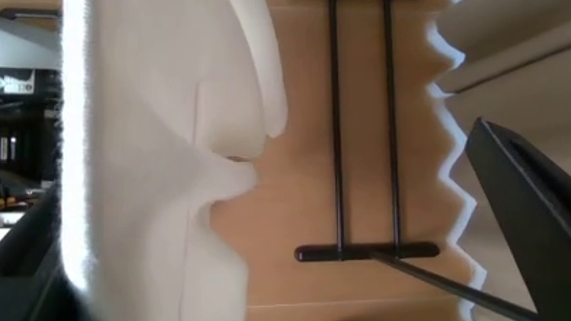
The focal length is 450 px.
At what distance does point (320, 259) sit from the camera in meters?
1.20

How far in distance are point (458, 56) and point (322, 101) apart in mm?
448

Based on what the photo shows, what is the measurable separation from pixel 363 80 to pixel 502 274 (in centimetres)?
64.0

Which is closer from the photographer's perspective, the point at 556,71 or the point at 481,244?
the point at 556,71

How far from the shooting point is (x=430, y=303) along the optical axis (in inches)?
49.80

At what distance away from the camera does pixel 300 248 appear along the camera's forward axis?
1.21 metres

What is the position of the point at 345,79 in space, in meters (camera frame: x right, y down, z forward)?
(0.172, -0.232, 1.276)

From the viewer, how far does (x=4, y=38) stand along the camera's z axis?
87.5cm

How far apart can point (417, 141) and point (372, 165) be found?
0.16 metres

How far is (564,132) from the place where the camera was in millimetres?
939

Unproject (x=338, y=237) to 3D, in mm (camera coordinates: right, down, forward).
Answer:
(147, 214, 1233)

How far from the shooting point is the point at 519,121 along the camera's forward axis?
107.7 cm

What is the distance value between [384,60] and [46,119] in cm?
90.6

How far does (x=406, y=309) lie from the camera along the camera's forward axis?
1.25 m

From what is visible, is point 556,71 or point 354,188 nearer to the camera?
point 556,71

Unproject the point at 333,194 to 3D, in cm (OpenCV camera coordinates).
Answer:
(13.3, 9.6, 124.3)

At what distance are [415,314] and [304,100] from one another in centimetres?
68.1

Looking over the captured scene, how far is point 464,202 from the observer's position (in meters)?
1.30

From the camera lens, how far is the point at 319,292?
3.985 ft

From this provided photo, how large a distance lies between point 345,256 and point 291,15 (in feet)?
2.27
